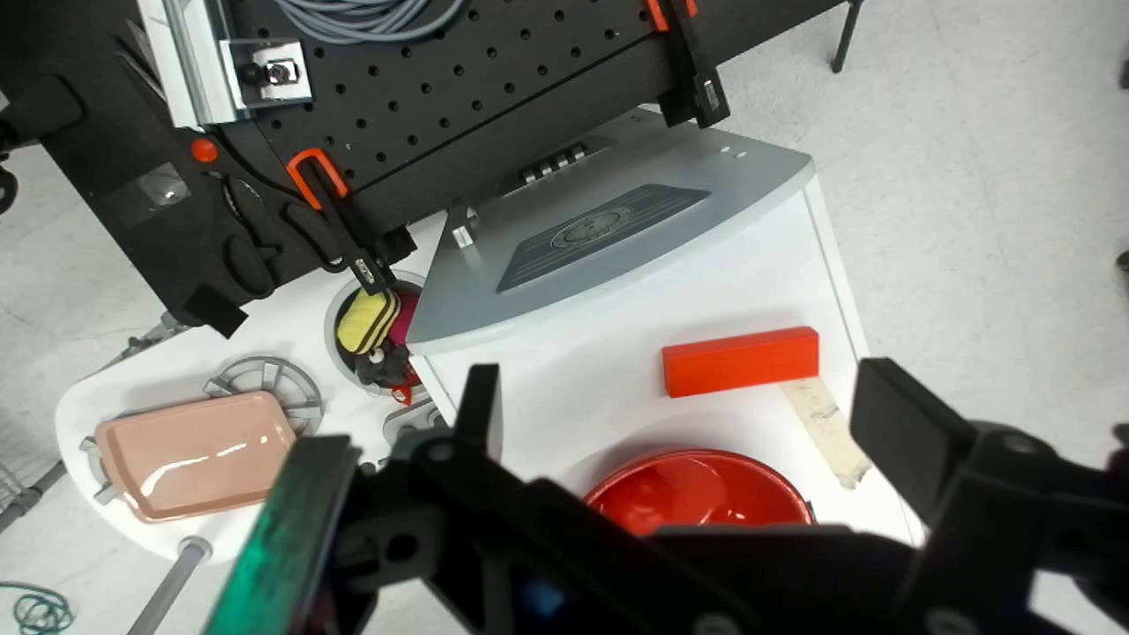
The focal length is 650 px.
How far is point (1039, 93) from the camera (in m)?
1.183
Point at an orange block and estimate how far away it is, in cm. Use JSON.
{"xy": [762, 358], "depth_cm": 38.9}
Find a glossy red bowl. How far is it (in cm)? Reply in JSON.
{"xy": [684, 488], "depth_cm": 41.5}
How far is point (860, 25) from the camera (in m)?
1.127
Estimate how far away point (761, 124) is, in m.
1.179
